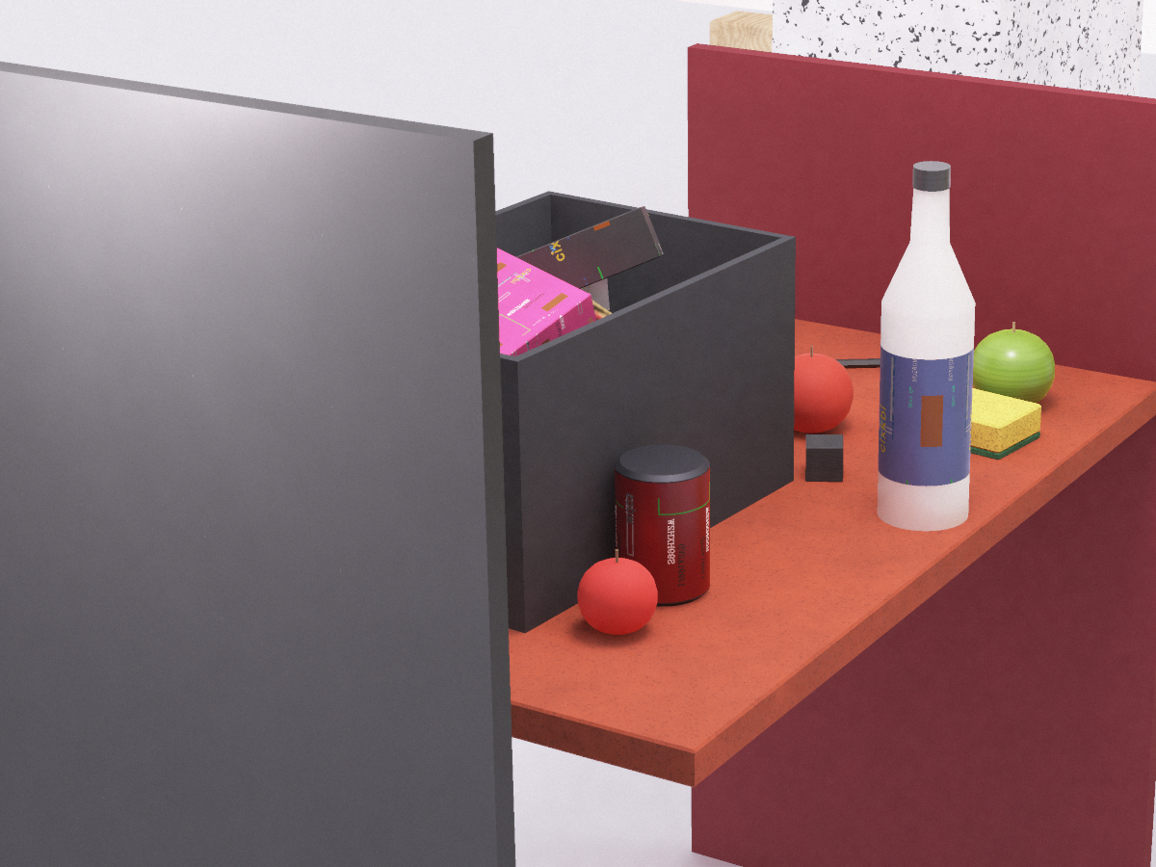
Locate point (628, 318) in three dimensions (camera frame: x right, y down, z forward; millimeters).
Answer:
(39, -89, 2168)

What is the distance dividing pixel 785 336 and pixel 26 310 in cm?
77.2

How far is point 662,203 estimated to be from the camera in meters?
5.573

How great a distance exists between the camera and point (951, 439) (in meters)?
2.288

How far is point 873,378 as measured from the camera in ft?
8.746

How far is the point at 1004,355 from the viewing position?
2.539 m

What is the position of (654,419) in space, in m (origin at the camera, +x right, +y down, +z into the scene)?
(0.061, -0.011, 2.226)

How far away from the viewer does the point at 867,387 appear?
2.641 meters

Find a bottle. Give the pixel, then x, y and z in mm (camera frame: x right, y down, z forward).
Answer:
(926, 371), at (282, -50, 2263)

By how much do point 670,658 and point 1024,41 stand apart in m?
1.604

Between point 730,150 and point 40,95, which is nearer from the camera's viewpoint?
point 40,95

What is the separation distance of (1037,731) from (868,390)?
440mm

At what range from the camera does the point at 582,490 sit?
2.164 m

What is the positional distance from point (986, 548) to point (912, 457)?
0.373 ft

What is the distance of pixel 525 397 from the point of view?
207.9cm

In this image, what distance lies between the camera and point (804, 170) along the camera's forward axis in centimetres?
277.6

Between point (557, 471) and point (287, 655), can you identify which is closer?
point (287, 655)

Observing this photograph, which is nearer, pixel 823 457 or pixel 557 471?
pixel 557 471
